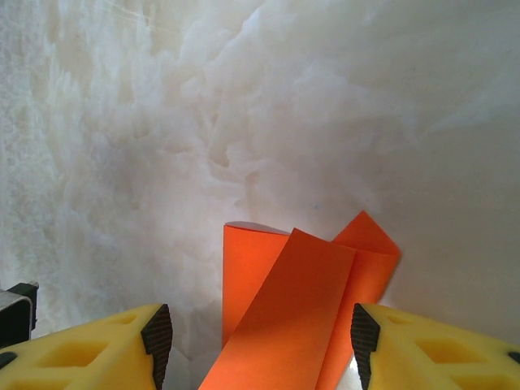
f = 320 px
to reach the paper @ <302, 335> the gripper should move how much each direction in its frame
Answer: Right by 1.4 centimetres, down by 1.5 centimetres, forward by 0.7 centimetres.
